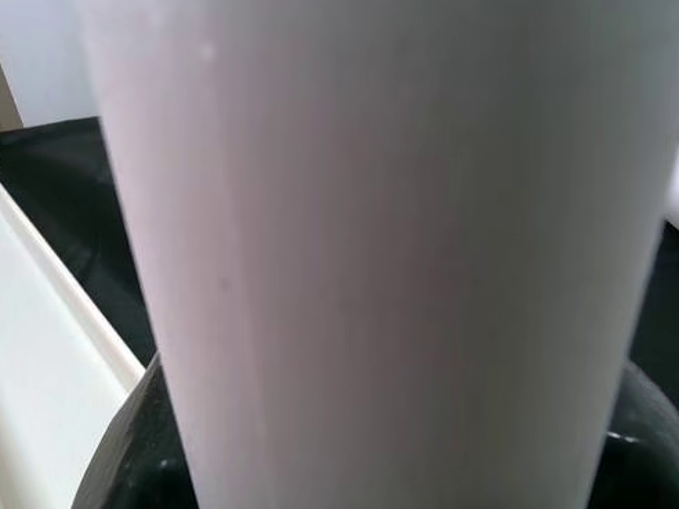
Operator: What's the depth to the spot at (562,10)?
Options: 1.6 cm | 2.6 cm | 4.1 cm
Robot: 4.1 cm
Operator: The leg at (380,242) is less than 2 cm from camera, true?
Options: No | Yes
Robot: No
Operator: the depth at the spot at (409,220)?
Options: 21.1 cm | 9.7 cm | 4.5 cm | 45.6 cm
Robot: 4.5 cm
Operator: Distance from the leg at (380,242) to the spot at (562,10) in cm?
Robot: 2.1 cm
Operator: Find the depth of the spot at (453,60).
Options: 6.2 cm | 9.6 cm | 4.0 cm
Robot: 4.0 cm
Operator: What's the straight distance from the spot at (200,217) over to the spot at (453,60)?
Options: 1.2 cm | 4.8 cm | 0.6 cm | 2.4 cm
Robot: 2.4 cm
Operator: Which sits further from the lens, the spot at (445,20) or the spot at (142,421)?
Options: the spot at (142,421) | the spot at (445,20)
Robot: the spot at (142,421)
